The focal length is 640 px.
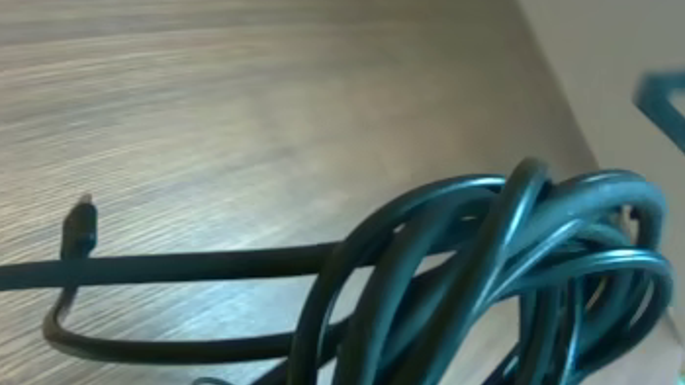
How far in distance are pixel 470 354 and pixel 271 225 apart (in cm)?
21.3

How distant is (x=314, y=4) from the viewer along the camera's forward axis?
0.532 metres

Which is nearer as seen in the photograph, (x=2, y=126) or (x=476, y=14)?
(x=2, y=126)

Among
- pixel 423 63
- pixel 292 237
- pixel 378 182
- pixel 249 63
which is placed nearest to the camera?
pixel 292 237

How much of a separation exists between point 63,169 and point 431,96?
1.253 ft

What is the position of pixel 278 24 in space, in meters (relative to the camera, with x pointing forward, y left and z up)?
(0.488, 0.049, 0.128)

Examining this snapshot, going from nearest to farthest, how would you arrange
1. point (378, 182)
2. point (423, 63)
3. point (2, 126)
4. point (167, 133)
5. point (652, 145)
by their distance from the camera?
point (2, 126) < point (167, 133) < point (378, 182) < point (423, 63) < point (652, 145)

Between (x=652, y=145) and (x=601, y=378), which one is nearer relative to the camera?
(x=601, y=378)

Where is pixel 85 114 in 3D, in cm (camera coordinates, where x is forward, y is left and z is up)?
(33.9, 13.9, 4.2)

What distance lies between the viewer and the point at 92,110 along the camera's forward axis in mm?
344

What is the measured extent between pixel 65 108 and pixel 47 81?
1.7 cm

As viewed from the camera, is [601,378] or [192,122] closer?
[192,122]

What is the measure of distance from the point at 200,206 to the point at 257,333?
0.270 ft

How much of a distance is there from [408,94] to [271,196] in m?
0.220

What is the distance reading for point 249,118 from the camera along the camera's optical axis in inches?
16.86

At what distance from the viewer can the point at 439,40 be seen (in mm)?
672

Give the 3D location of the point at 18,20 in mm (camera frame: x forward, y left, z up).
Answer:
(331, 171, 91)

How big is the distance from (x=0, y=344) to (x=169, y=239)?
4.15 inches

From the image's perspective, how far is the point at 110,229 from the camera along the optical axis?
325 mm

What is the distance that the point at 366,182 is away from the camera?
1.630ft

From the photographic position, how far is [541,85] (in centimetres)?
83.4

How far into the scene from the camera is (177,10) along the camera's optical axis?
1.366 feet

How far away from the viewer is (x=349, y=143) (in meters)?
0.497
